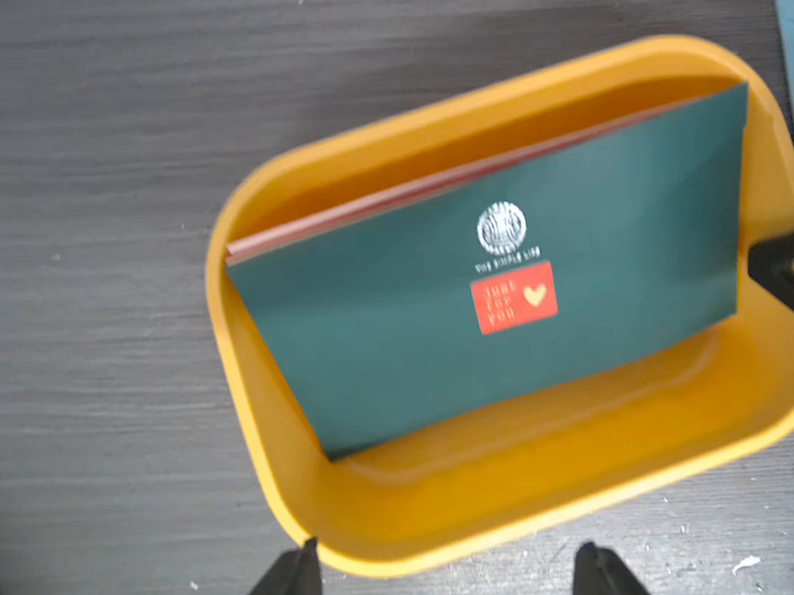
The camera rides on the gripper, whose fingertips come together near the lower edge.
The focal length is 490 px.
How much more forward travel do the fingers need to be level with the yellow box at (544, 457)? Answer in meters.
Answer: I'd say 0.114 m.
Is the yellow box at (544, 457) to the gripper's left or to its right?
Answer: Should be right.
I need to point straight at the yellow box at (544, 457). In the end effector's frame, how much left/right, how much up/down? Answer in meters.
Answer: It's 0.052 m to the right and 0.076 m down in the gripper's frame.
